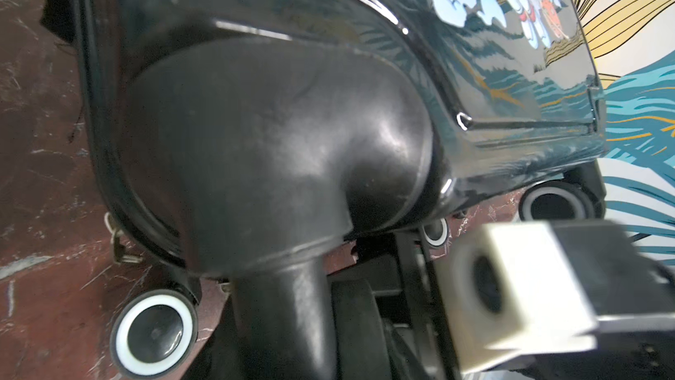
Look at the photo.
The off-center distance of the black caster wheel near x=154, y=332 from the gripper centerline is 10.1 cm left.
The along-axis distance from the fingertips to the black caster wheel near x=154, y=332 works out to 6.0 cm.
